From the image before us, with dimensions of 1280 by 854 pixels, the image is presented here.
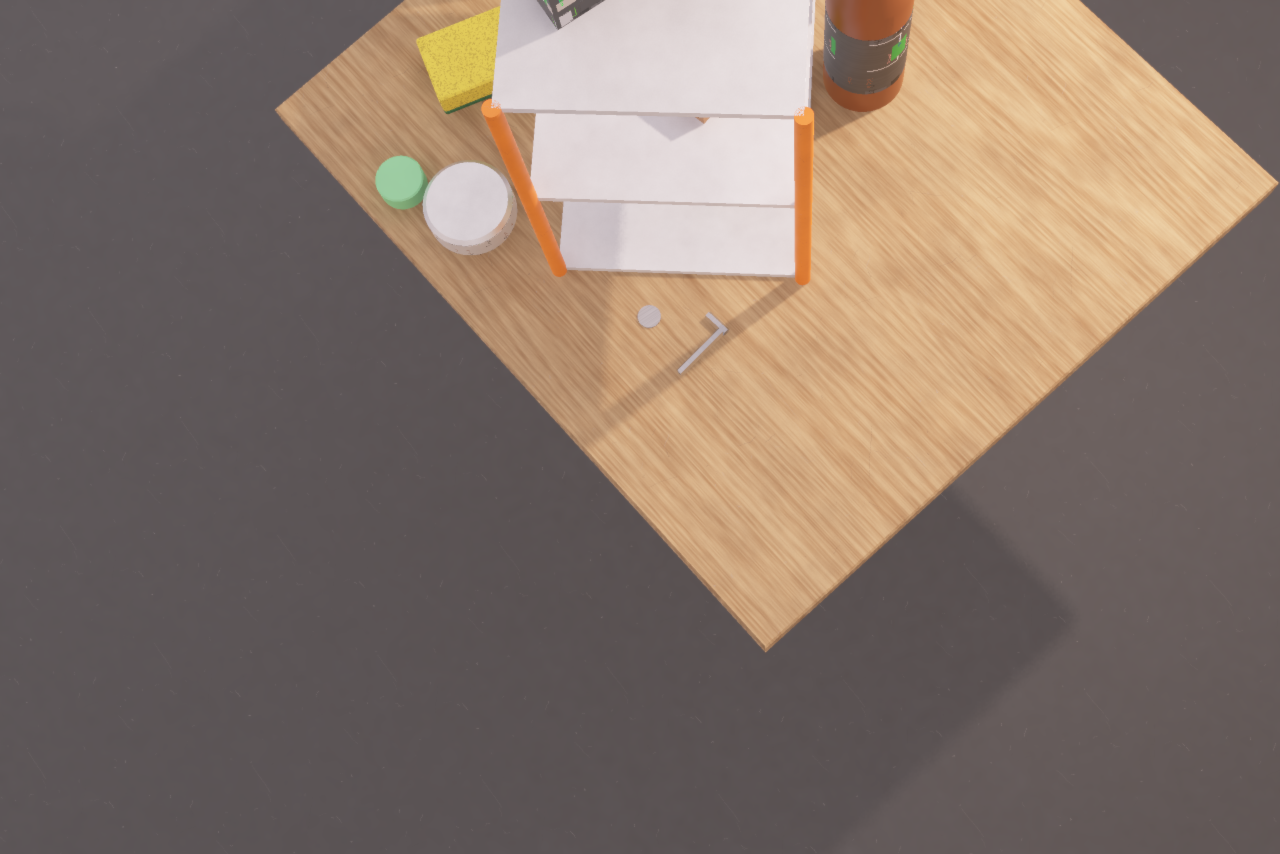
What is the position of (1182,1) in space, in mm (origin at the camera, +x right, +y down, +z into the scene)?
(758, -594, 2400)

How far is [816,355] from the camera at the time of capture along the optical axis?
1.567 meters

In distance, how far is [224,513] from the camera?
7.720 feet

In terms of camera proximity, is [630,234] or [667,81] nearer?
[667,81]

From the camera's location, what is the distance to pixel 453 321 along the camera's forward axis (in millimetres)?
2387

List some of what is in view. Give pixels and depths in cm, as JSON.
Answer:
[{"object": "cylinder", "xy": [401, 182], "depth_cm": 161.7}, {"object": "can", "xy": [470, 207], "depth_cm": 159.3}]

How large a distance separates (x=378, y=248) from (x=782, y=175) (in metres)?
1.123

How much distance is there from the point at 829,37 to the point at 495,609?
3.401 feet

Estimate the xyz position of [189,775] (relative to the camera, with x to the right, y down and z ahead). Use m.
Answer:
(-0.596, 0.461, 2.275)

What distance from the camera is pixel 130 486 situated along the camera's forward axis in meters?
2.374

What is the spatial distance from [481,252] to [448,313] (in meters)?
0.789

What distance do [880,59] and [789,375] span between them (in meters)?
0.291

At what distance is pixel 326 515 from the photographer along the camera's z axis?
7.676ft

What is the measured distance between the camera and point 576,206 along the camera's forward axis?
161.3 centimetres

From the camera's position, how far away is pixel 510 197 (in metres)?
1.594

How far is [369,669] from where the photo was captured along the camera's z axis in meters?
2.286

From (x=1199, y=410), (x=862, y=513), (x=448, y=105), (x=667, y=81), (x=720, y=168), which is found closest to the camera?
(x=667, y=81)

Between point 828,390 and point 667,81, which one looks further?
point 828,390
